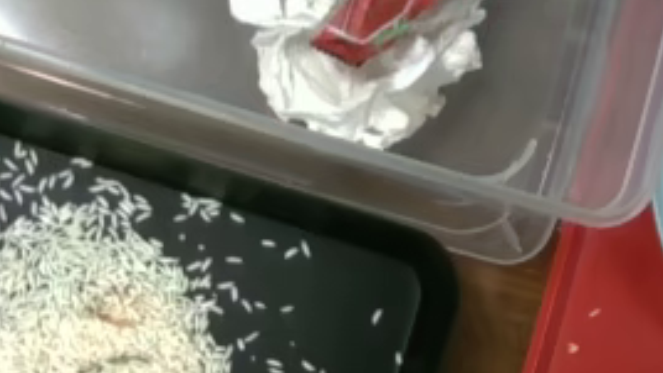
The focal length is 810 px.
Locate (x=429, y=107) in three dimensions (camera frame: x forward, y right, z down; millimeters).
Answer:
(329, 41, -32)

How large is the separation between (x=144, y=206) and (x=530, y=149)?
6.64 inches

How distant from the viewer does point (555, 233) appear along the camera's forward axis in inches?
13.98

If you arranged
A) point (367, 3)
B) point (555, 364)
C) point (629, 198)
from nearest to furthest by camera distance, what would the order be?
point (629, 198)
point (367, 3)
point (555, 364)

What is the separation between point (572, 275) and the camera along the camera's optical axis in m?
0.351

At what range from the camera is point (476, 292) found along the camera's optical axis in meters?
0.351

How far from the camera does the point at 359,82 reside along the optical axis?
1.031ft

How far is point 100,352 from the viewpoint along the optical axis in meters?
0.340

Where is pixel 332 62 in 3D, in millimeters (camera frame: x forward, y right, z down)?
(315, 2, -48)

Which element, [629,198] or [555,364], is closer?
[629,198]

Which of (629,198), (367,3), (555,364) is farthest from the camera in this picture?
(555,364)

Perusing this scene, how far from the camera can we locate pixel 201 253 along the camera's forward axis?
348mm

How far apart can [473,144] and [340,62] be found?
0.079 meters

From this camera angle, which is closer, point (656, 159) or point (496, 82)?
point (656, 159)

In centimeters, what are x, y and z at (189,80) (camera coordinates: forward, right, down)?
(35.7, -5.9, -4.5)

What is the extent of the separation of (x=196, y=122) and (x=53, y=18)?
0.257ft

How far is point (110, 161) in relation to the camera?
0.351 m

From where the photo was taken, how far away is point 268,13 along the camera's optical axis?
1.060 feet

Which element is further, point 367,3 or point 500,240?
point 500,240

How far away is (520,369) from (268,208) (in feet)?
0.428

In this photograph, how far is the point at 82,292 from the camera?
1.128 ft

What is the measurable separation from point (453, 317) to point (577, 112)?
0.363 feet

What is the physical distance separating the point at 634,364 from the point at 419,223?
117 mm
